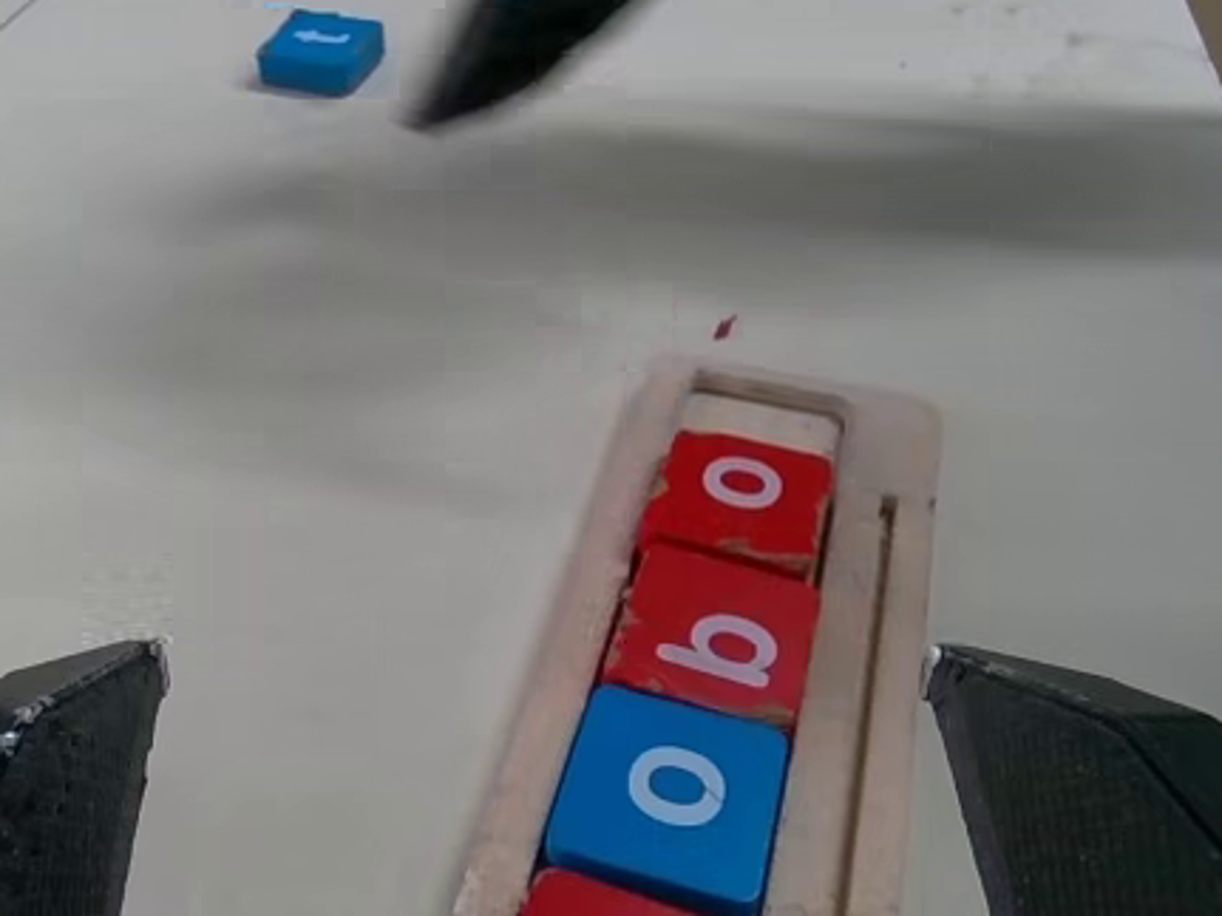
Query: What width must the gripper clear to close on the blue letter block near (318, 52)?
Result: Around 3.7 cm, I'd say.
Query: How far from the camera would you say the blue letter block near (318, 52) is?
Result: Estimated at 33.3 cm.
